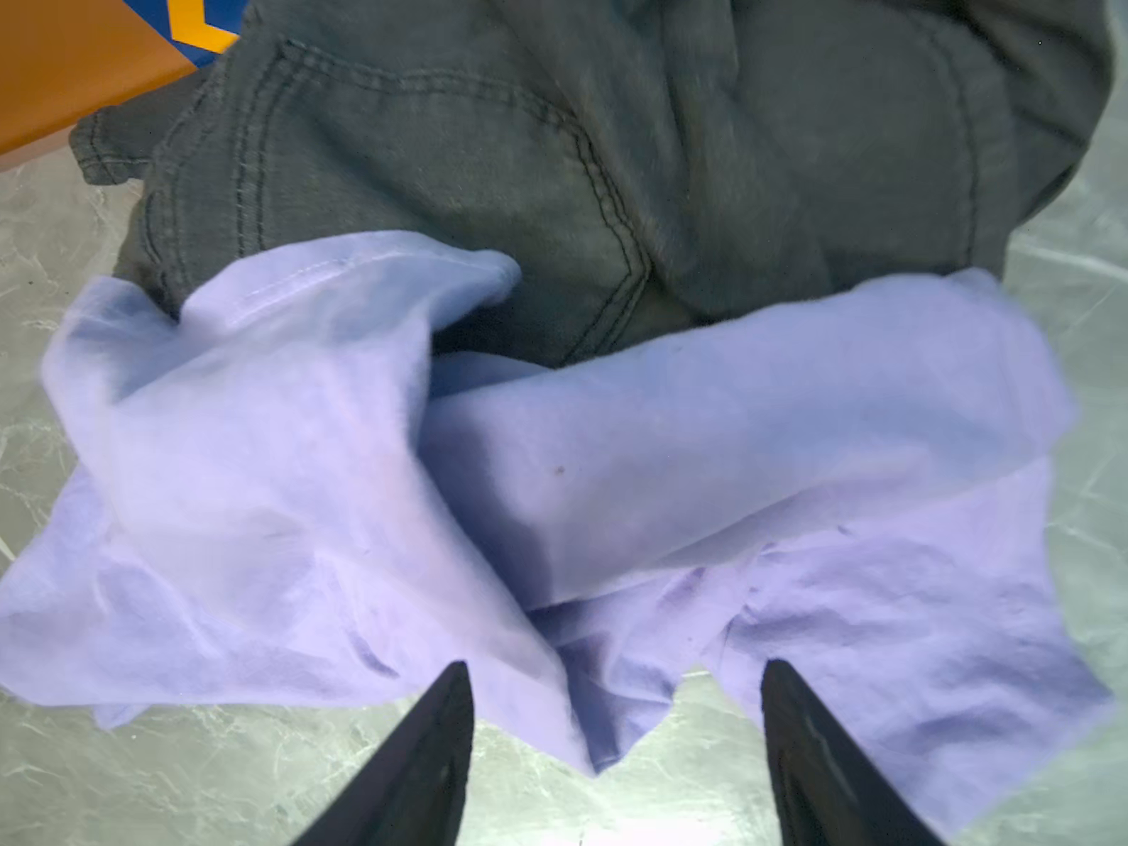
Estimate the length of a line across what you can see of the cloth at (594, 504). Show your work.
Physical size ≈ 33.7 cm
Edge pixels: (70, 438), (1043, 561)
Apparent size = √((1043 - 70)² + (561 - 438)²) = 981 px
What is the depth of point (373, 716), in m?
0.233
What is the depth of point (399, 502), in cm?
9.7
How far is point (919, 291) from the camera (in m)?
0.135
